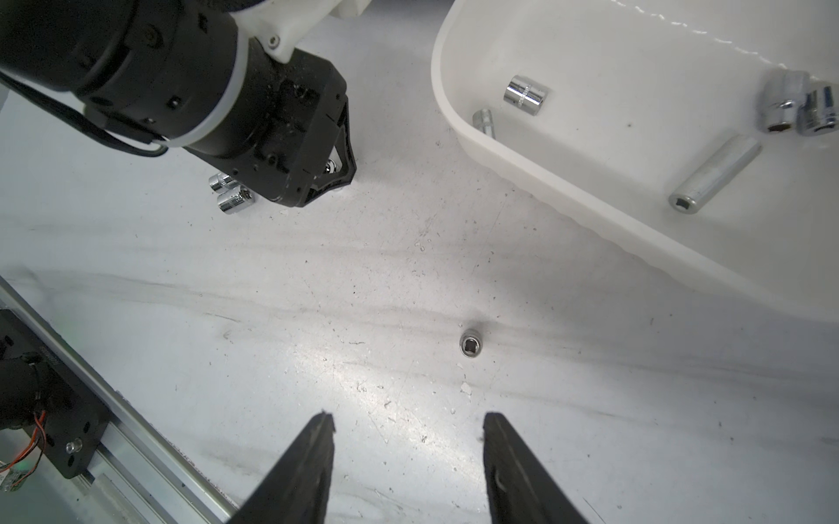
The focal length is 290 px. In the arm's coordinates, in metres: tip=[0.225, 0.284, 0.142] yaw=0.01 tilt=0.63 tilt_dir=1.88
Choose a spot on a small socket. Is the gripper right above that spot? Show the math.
Small socket: at (471, 346)
Spot straight below the gripper: (446, 359)
Offset right in the image ≈ 0.018 m
Offset up in the image ≈ 0.012 m
Image right, in the arm's axes = (cos(yaw), sin(yaw)) = (cos(0.01), sin(0.01)) = (1.000, 0.010)
Image up, in the arm's axes = (-sin(yaw), cos(yaw)) = (-0.010, 1.000)
Move = offset right × image right + offset up × image up = 0.018 × (1.000, 0.010) + 0.012 × (-0.010, 1.000) = (0.018, 0.012) m
Target = tip + move = (0.225, 0.284) + (0.018, 0.012) = (0.243, 0.296) m
Distance to move = √(0.018² + 0.012²) = 0.022 m
Lined up (within 0.02 m)? 0.022 ≥ 0.02, so no
